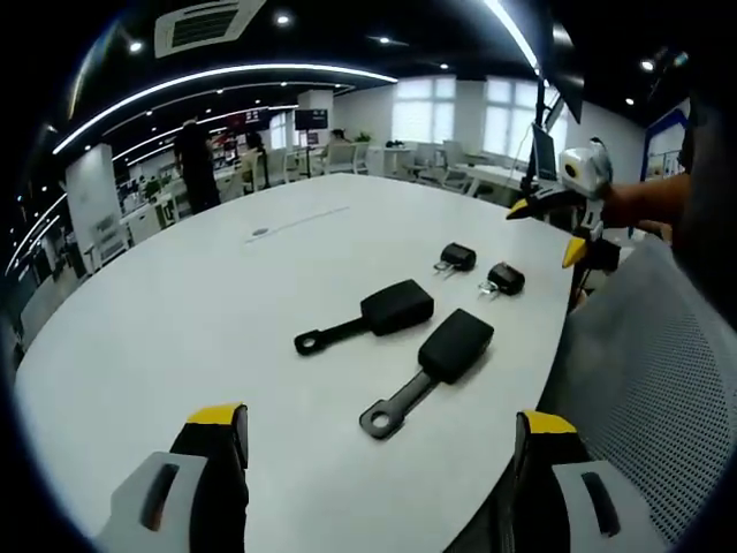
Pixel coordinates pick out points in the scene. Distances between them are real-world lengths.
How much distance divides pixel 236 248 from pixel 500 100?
4.61m

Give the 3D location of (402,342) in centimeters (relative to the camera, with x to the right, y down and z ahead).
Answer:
(2.4, 5.3, 26.3)

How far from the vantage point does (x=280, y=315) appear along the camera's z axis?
29.2 cm

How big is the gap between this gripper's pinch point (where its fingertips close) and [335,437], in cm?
9.6

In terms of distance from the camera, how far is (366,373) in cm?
23.1

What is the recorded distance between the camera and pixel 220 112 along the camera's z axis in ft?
11.65

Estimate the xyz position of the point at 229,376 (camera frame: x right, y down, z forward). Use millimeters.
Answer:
(-160, 87, 215)

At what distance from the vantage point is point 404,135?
423.9 cm

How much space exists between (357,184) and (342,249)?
53.2 cm

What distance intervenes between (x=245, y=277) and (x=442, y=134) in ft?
15.49

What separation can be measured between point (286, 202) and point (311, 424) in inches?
27.26

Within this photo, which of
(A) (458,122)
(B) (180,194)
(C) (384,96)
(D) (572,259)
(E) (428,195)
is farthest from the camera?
(C) (384,96)

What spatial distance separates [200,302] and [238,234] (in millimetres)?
258

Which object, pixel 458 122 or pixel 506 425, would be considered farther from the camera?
pixel 458 122

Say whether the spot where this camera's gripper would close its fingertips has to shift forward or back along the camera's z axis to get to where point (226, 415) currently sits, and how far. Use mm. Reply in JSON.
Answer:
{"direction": "back", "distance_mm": 37}

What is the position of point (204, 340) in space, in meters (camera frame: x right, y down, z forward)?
(-0.224, 0.058, 0.250)

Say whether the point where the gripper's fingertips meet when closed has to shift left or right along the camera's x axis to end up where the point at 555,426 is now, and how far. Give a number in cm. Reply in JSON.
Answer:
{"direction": "right", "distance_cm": 7.2}

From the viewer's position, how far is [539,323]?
0.28 metres

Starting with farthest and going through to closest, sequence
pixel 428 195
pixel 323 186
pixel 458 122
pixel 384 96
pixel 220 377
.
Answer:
1. pixel 384 96
2. pixel 458 122
3. pixel 323 186
4. pixel 428 195
5. pixel 220 377

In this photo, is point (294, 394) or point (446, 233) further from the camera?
point (446, 233)

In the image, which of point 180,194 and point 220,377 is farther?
point 180,194

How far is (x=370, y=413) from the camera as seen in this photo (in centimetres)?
18.9

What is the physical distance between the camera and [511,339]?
26.3 centimetres

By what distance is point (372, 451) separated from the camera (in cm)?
16.9

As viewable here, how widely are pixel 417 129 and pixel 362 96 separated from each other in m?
1.84

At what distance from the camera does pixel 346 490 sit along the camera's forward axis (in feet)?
0.46

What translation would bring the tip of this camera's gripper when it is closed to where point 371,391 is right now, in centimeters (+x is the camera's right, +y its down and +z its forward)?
(-1.2, 3.1, 10.0)
